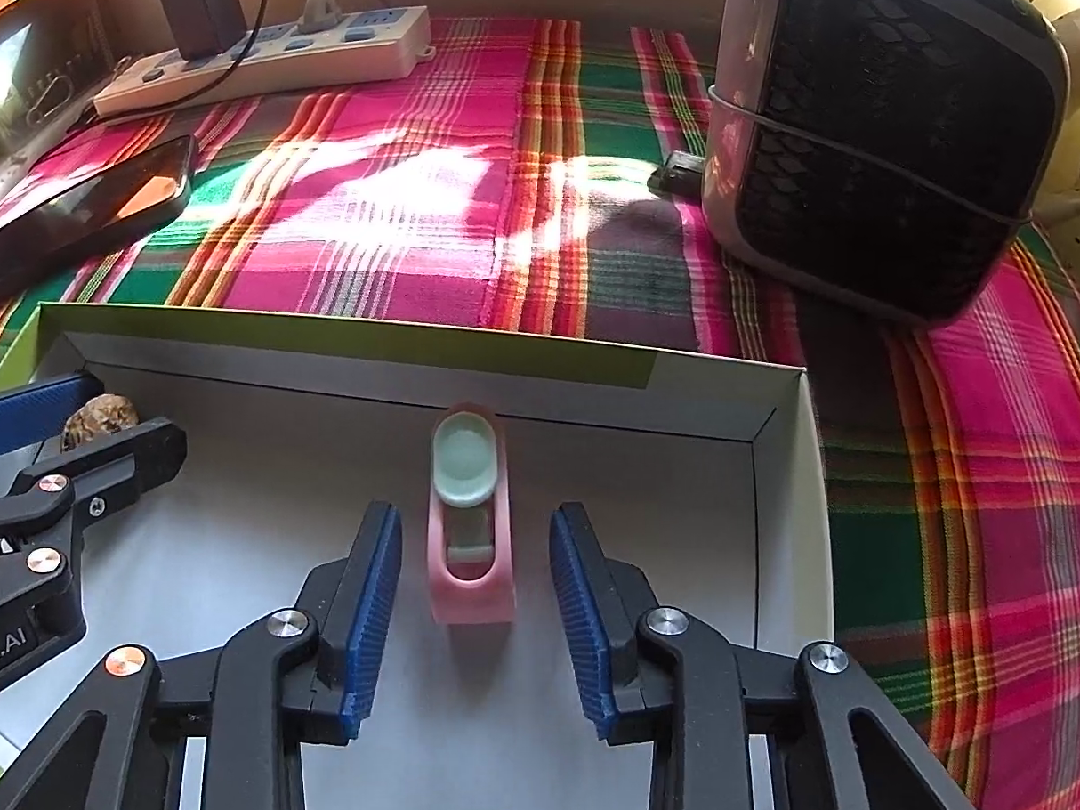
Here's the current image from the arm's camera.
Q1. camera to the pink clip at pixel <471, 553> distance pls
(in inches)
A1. I'd estimate 4.4 inches.

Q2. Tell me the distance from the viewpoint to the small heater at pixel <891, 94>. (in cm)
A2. About 10.0 centimetres.

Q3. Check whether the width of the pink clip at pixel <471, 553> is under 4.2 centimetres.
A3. yes

